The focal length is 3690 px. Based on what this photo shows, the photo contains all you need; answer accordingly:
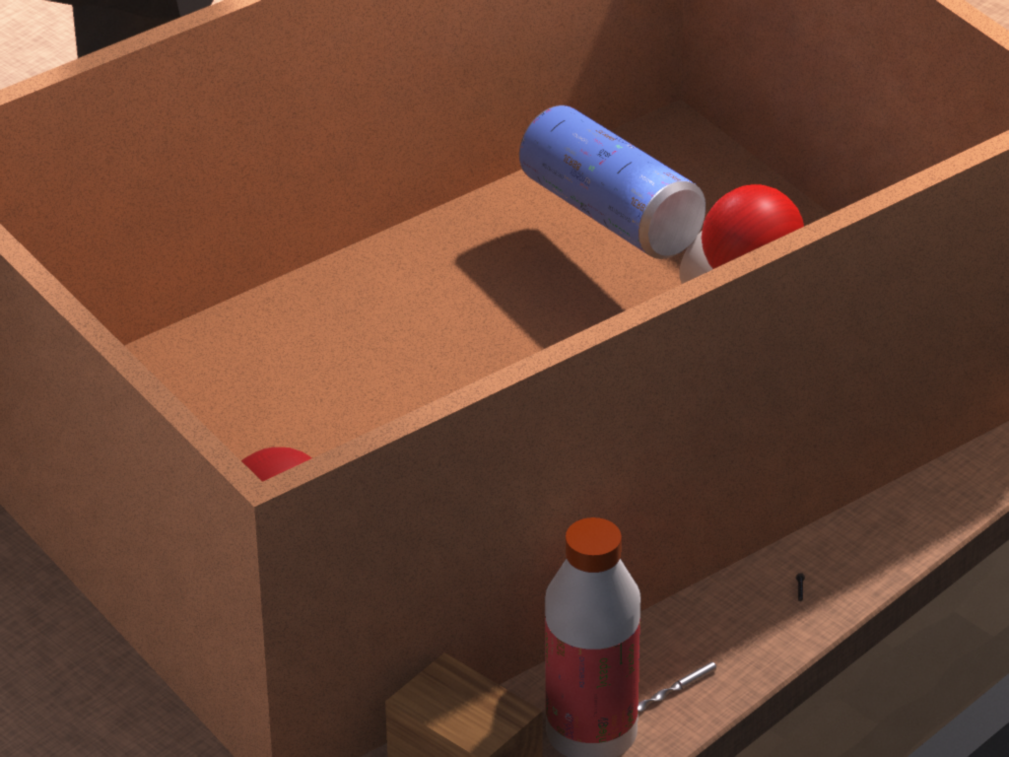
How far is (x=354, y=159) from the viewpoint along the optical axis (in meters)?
2.39

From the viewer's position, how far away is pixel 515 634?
2.10 metres

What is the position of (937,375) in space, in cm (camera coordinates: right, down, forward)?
(26.0, -0.2, 221.9)

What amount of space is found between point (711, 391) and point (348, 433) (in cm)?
28.8

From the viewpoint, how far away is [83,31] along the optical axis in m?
2.42

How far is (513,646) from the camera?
6.917 feet

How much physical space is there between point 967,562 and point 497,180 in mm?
454

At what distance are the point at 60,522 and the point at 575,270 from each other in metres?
0.42

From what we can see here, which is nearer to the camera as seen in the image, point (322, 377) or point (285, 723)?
point (285, 723)

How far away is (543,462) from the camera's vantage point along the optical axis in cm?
203.5

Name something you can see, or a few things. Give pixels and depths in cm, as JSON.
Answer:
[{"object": "can", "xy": [612, 181], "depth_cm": 231.8}]

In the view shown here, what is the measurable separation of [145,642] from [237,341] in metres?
0.29

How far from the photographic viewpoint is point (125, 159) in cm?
226.6

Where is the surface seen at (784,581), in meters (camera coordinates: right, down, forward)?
(0.166, 0.120, 2.184)

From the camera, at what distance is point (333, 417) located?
229.6 cm

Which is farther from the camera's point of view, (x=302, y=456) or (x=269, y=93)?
(x=269, y=93)

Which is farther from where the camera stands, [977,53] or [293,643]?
[977,53]

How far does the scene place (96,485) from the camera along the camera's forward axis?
209.1cm
